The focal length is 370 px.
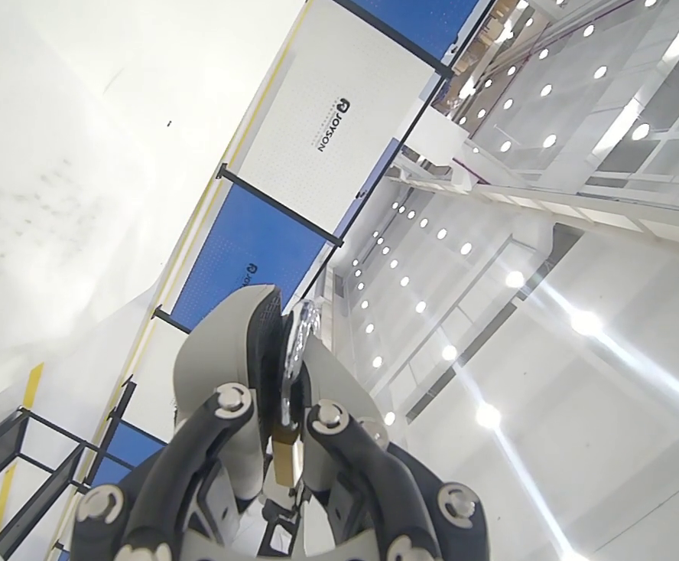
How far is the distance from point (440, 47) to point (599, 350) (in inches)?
297.33

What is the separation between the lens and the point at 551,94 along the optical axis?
11126 mm

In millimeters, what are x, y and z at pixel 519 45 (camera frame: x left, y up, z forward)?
(-5655, 7388, 12775)

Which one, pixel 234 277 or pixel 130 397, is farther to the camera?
pixel 130 397

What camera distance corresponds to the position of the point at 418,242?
40.513 feet

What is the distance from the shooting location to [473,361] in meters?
9.58

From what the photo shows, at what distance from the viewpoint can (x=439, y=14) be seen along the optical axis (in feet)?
9.03

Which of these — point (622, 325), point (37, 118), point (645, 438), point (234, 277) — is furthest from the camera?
point (622, 325)

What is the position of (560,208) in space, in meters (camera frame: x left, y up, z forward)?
(-5.072, 1.627, 9.201)

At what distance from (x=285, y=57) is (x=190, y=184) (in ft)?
9.23

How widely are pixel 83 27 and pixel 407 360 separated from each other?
10.81m

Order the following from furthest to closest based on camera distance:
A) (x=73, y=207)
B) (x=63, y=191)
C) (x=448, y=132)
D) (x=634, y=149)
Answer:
(x=448, y=132) → (x=634, y=149) → (x=73, y=207) → (x=63, y=191)

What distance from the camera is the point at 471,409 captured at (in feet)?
29.40

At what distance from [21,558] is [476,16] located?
633.2 cm

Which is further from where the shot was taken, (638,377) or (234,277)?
(638,377)

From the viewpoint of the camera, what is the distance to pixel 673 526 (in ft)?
18.83

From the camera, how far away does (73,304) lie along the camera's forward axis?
0.34 m

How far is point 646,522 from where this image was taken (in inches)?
237.07

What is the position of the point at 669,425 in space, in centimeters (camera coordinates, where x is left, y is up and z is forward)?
(-575.8, -249.0, 647.2)

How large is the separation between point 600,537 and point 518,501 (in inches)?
58.73

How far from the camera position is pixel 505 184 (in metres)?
10.78

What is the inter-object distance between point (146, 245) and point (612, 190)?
10397 mm

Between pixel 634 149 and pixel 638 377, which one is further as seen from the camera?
pixel 634 149
